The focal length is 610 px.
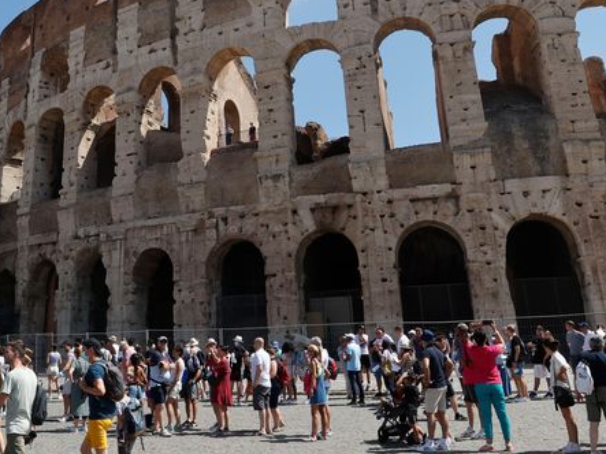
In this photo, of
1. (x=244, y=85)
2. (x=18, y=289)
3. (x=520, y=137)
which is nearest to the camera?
(x=520, y=137)

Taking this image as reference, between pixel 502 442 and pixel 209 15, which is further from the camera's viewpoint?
pixel 209 15

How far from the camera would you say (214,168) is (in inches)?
698

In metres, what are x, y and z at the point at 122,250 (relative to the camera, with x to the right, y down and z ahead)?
(-5.54, 0.72, 18.07)

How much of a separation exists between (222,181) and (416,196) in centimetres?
535

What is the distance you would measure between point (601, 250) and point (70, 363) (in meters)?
12.4

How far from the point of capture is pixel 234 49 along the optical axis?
60.2ft

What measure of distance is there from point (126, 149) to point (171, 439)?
11.9 m

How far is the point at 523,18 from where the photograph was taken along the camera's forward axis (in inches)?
707

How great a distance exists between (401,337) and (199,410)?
4.04 m

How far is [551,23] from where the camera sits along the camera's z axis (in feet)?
56.7

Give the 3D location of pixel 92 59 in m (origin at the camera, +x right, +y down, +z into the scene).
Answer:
(-7.43, -5.89, 20.33)

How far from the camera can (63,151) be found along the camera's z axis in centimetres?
2064

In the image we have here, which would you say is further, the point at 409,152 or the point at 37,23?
the point at 37,23

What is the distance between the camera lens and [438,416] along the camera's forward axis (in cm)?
796

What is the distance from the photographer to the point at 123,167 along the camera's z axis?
18.7 meters

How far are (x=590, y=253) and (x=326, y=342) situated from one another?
661 centimetres

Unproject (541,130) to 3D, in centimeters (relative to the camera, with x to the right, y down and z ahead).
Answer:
(591, -252, 1665)

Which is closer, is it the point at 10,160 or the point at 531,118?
the point at 531,118

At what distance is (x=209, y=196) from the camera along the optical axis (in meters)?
17.5

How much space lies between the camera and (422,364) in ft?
27.5

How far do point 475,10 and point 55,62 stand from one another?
14.7 metres

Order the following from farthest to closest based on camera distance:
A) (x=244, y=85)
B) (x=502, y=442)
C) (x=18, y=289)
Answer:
1. (x=244, y=85)
2. (x=18, y=289)
3. (x=502, y=442)
